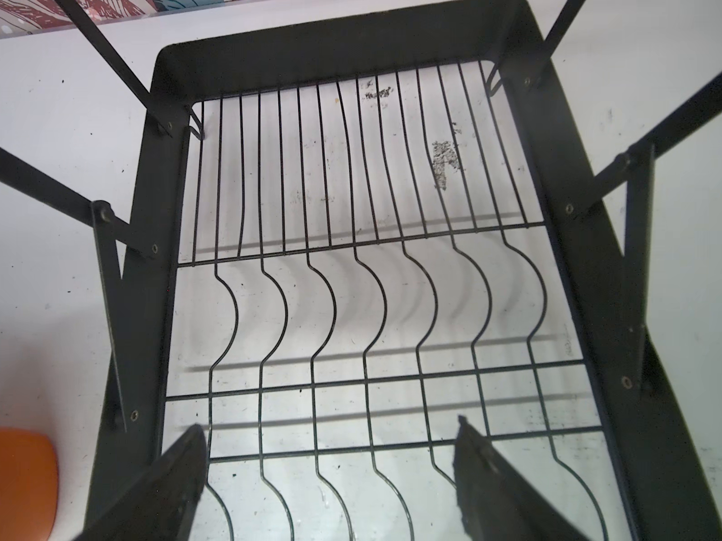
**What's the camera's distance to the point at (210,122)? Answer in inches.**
It's about 11.0 inches away.

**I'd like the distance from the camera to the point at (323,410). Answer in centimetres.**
21.1 centimetres from the camera.

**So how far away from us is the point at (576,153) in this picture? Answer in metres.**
It's about 0.197 metres away.

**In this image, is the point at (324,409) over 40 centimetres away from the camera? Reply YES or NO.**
NO

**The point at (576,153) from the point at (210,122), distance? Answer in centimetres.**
29.5 centimetres or so.

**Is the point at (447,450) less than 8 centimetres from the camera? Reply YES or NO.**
NO

